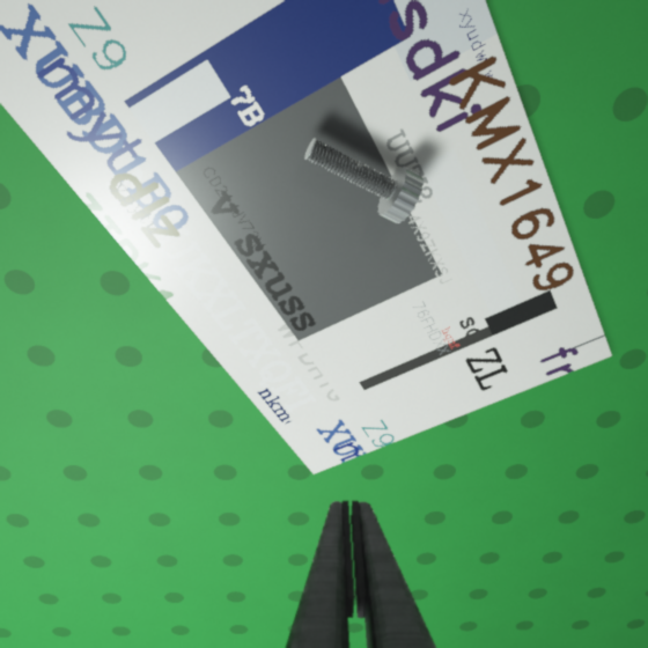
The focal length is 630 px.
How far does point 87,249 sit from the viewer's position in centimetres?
37.5

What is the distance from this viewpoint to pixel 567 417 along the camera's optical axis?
18.46 inches

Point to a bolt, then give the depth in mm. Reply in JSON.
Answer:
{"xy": [390, 189], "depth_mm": 337}

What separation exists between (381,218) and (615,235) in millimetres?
143

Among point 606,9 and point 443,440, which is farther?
point 443,440

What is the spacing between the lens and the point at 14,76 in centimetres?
31.5

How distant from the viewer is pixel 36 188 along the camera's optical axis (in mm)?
352

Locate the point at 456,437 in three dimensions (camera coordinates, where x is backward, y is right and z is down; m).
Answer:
(-0.478, 0.100, 0.086)

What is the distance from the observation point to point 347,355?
1.398ft

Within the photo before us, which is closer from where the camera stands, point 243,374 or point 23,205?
point 23,205

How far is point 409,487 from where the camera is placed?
51.0 cm

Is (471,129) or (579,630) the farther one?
(579,630)

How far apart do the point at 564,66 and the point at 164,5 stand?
20.1cm

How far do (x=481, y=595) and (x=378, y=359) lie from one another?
0.316m

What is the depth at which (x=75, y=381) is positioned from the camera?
43.4cm

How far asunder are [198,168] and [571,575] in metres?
0.502

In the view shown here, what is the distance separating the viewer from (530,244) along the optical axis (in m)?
0.381

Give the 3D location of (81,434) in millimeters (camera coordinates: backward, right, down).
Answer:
(-463, -178, 81)
